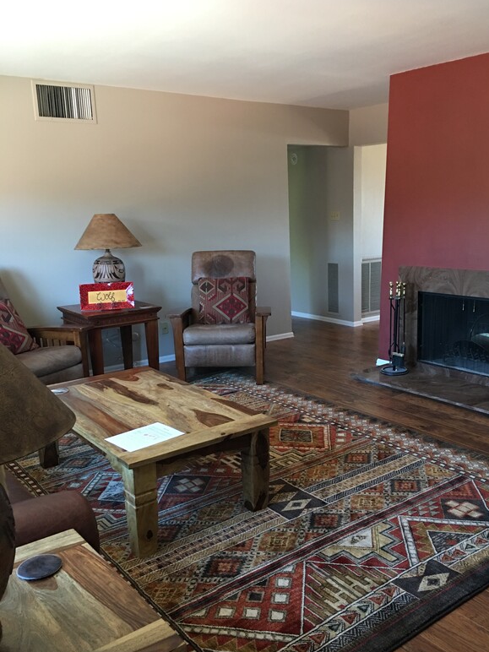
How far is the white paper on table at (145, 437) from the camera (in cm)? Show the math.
Edges: (106, 440), (184, 432)
Real span ≈ 32.7 cm
Span in the image = √((184 − 106)² + (440 − 432)²) = 78 px
Focal length ≈ 600 px
Distance from the camera = focal length × real span ÷ span in the image = 600 × 32.7 ÷ 78 = 251.5 cm
